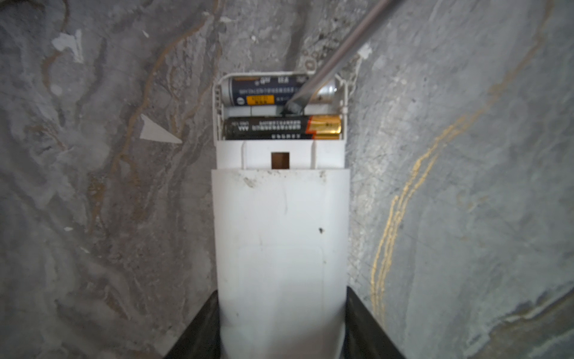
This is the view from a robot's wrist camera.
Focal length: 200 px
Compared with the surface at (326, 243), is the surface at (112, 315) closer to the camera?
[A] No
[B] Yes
A

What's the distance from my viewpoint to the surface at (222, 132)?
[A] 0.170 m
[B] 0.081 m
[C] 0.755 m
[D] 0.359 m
B

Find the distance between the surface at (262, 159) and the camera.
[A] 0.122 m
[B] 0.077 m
B

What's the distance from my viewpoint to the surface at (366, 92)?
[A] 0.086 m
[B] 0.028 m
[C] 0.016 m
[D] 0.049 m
A

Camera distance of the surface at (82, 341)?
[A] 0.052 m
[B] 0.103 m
B

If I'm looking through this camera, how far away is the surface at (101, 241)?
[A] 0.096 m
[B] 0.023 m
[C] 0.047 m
A

